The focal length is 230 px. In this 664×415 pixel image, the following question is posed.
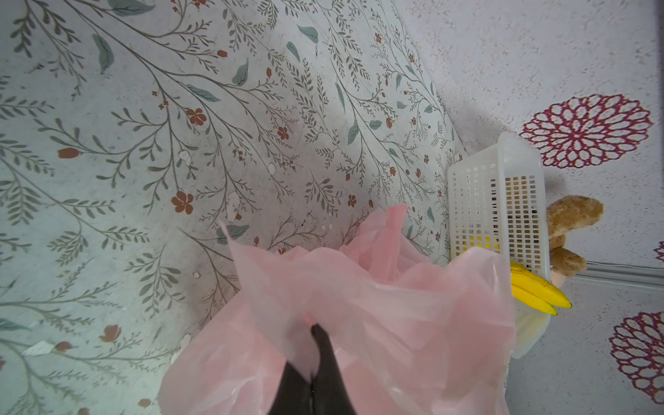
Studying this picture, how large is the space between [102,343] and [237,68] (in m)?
0.244

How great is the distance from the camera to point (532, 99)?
0.438 metres

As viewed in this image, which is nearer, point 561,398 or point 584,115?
point 584,115

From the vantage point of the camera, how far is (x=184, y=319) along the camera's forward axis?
0.197 metres

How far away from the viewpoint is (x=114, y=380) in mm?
170

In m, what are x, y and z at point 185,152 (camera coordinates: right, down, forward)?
(-0.114, -0.043, 0.204)

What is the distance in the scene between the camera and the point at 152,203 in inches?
7.43

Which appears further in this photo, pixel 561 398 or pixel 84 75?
pixel 561 398

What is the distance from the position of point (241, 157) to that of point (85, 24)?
0.140m

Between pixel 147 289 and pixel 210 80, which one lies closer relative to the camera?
pixel 147 289

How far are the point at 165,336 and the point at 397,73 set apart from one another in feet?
1.442

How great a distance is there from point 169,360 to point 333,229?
0.194 meters

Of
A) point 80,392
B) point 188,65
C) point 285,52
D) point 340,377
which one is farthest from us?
point 285,52

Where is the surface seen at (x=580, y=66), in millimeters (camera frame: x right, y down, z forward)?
(425, -208, 372)

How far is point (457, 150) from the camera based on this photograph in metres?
0.483

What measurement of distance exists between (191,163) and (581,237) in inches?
36.68

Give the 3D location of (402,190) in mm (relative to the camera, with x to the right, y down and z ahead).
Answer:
(137, -22, 368)

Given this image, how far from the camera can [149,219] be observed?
0.613 feet

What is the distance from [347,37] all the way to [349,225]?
0.241 metres

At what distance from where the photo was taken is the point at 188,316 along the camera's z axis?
198 mm

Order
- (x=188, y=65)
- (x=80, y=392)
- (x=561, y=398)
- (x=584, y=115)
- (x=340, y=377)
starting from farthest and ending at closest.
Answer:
(x=561, y=398)
(x=584, y=115)
(x=188, y=65)
(x=80, y=392)
(x=340, y=377)

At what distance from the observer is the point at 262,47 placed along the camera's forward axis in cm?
24.9

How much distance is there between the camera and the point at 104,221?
172mm
